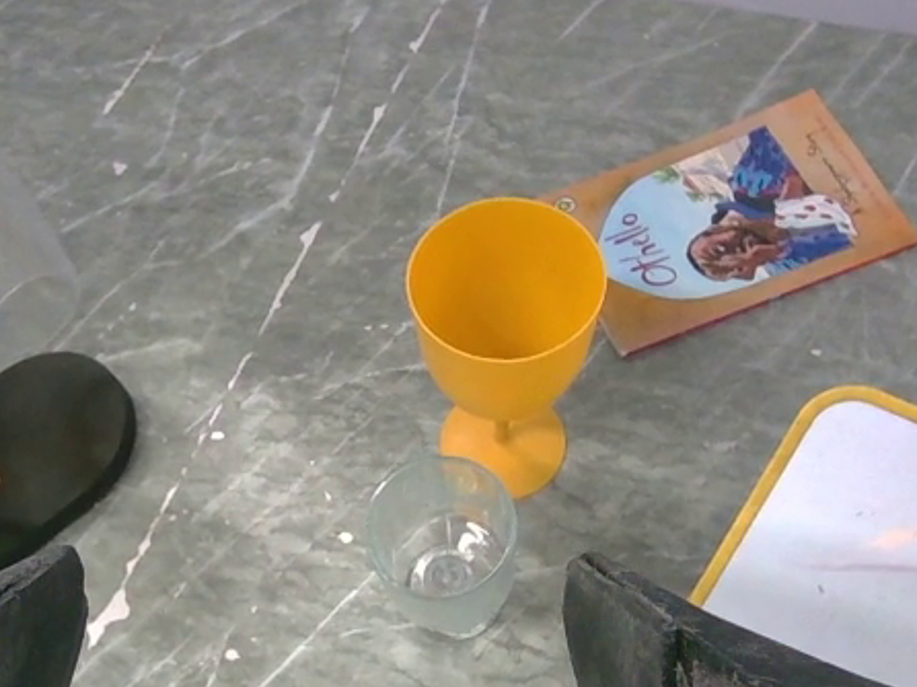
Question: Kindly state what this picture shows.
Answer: The picture shows a robotic or hand-held gripper's view of a grey marbled surface holding a yellow goblet, a small clear glass, a copy of "Othello", a yellow-bordered white board and a black object with a rounded end.

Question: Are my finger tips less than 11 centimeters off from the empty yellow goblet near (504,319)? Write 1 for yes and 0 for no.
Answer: 0

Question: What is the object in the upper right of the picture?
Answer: A book titled "Othello".

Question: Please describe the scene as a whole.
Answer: A yellow plastic goblet and a small clear glass stand near the centre of a grey marbled surface. An illustrated copy of "Othello" lies behind them to the right, and a white board with a yellow border is partly visible at the right edge. On the left are a black object with a rounded end and part of a translucent object, while dark gripper fingers appear in the lower corners.

